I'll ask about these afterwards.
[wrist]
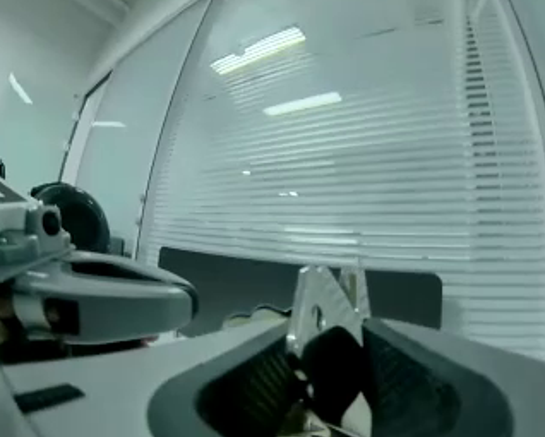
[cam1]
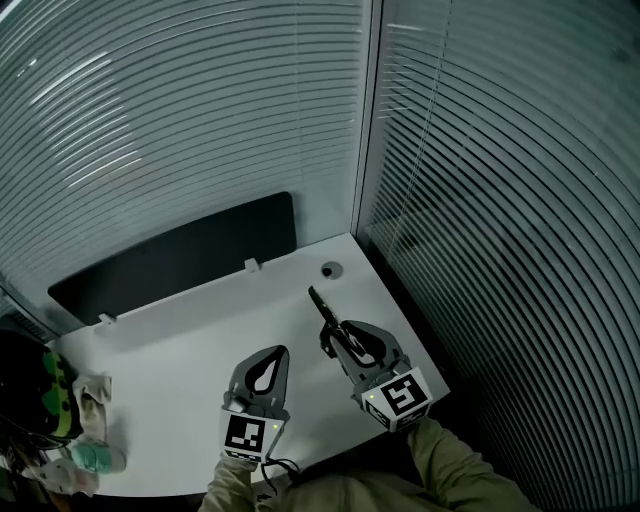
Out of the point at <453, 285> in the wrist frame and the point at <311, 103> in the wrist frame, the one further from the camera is the point at <311, 103> in the wrist frame.
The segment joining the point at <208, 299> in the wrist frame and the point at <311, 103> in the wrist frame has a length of 57.1cm.
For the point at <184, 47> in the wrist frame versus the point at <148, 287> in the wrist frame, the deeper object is the point at <184, 47> in the wrist frame.
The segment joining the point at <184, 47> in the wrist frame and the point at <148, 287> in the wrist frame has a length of 133.2cm.
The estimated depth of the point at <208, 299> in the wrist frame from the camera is 67.1cm.
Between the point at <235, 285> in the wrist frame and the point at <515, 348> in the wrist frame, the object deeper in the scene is the point at <235, 285> in the wrist frame.
